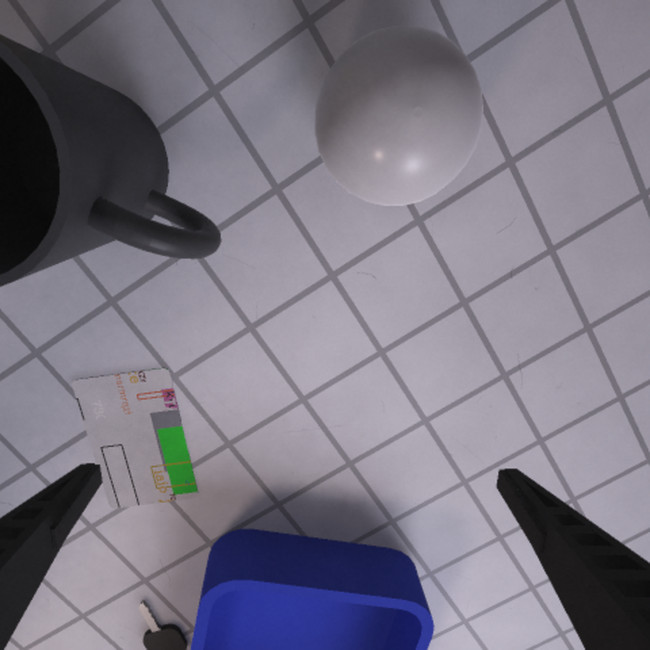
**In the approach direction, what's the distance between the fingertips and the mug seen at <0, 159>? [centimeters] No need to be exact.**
11 cm

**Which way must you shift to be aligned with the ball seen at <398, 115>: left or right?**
Right

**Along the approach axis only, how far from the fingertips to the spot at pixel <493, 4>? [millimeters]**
141 mm

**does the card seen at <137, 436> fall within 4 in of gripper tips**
No

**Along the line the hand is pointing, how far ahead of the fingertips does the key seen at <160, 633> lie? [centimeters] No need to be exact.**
13 cm

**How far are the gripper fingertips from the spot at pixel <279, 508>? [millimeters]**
185 mm

